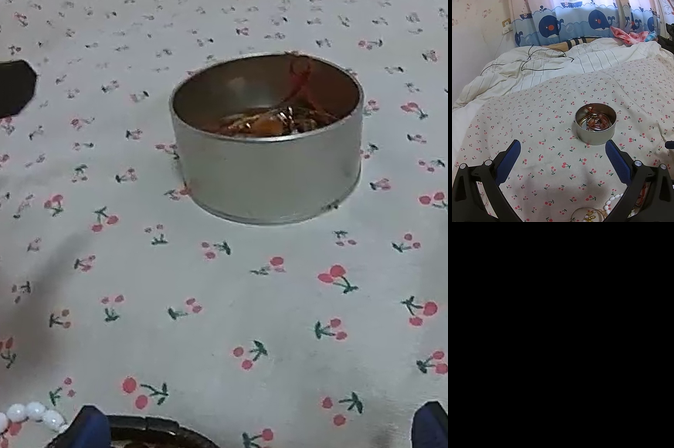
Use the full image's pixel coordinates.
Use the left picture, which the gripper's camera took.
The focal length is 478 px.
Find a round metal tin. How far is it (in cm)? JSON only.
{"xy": [267, 158], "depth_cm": 20.5}
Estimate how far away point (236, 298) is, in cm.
19.5
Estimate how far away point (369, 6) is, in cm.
37.1
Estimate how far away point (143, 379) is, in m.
0.177
